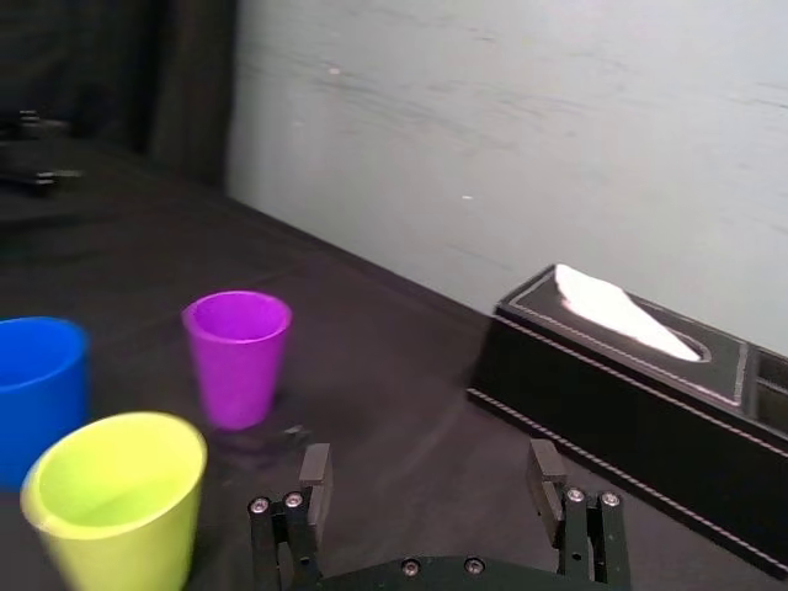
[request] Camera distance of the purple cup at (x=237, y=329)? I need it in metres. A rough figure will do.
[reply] Roughly 0.36 m.
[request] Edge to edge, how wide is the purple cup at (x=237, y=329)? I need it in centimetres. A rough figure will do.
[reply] Somewhere near 6 cm.
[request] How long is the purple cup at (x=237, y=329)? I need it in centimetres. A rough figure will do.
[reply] I'd say 9 cm.
